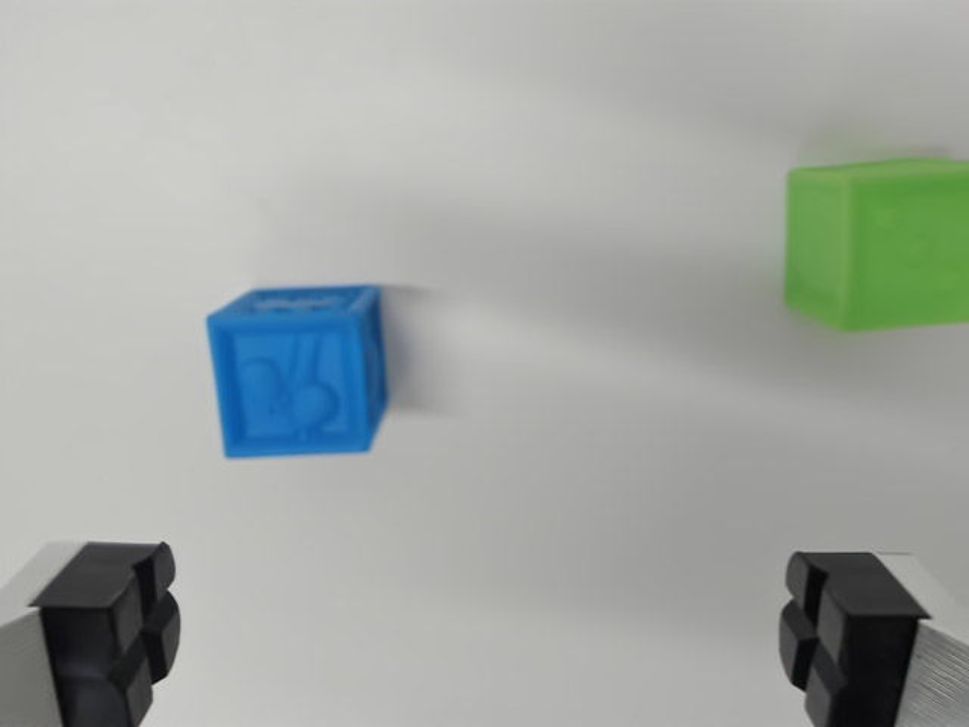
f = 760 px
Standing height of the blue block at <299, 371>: 53 millimeters
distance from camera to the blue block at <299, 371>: 275 millimeters
